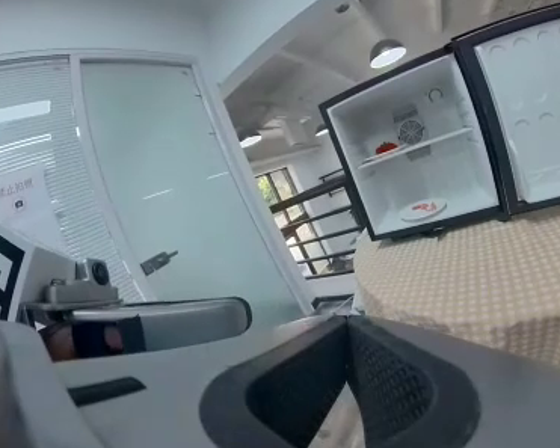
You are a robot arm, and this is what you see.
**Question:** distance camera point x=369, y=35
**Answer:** 297.7 centimetres

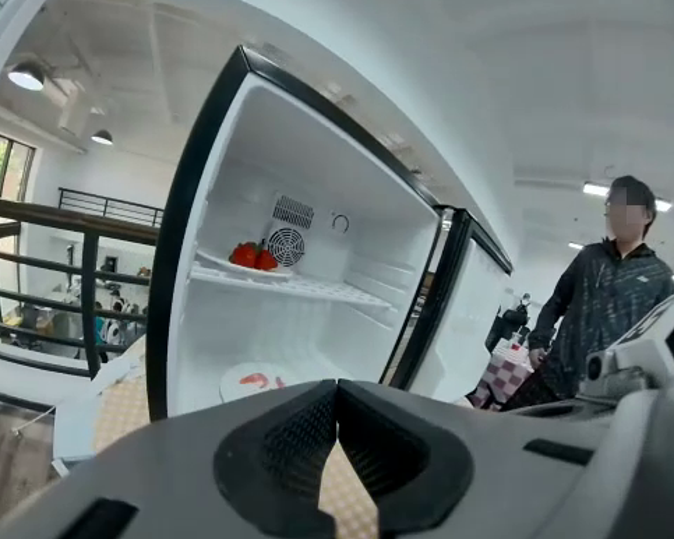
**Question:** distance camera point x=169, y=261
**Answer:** 14.9 centimetres

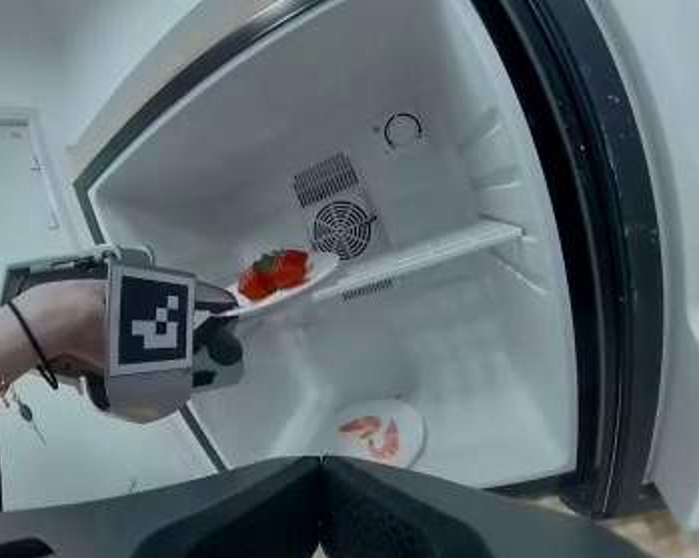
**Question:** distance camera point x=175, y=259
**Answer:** 34.2 centimetres

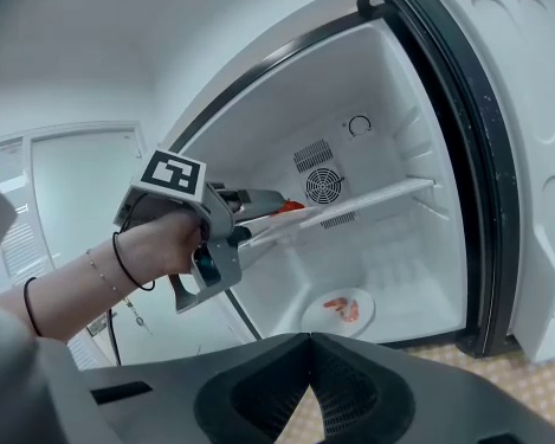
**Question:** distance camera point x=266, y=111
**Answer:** 26.7 centimetres

